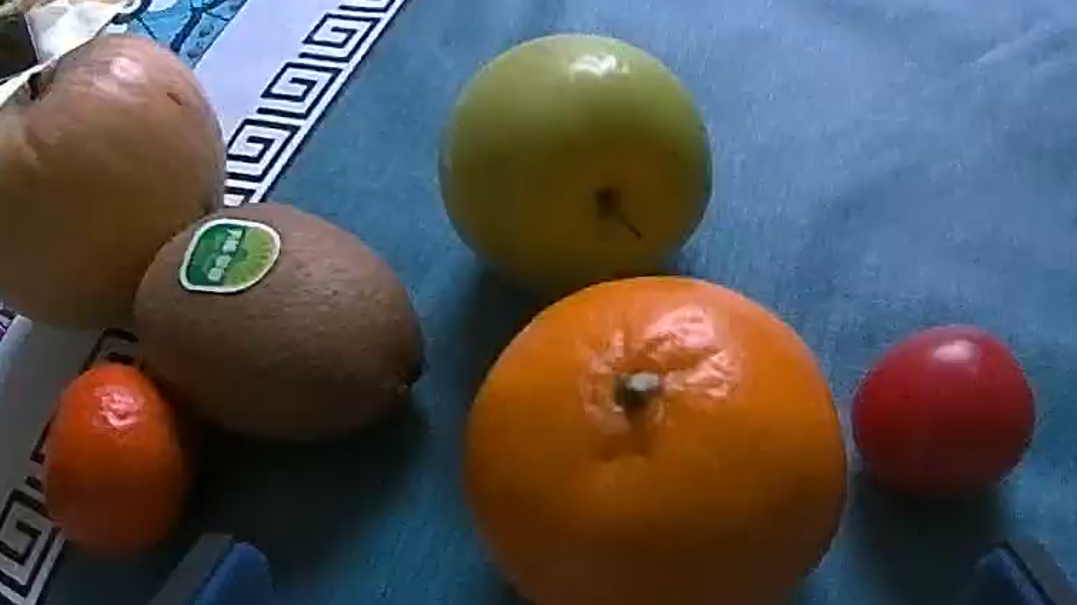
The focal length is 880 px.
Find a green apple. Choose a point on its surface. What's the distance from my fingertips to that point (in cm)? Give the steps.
Where the fingertips would meet: pixel (621, 544), depth ≈ 12.9 cm
Green apple: pixel (577, 144), depth ≈ 15.8 cm
Ahead = object depth - fingertip depth = 15.8 - 12.9 = 2.9 cm
Right of the fingertips ≈ -0.8 cm
Down from the fingertips ≈ -6.5 cm
Straight-line distance = √(ahead² + right² + down²) = √(2.9² + (-0.8)² + (-6.5)²) = 7.2 cm
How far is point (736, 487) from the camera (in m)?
0.12
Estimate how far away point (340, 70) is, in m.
0.25
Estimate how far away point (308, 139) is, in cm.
23.3
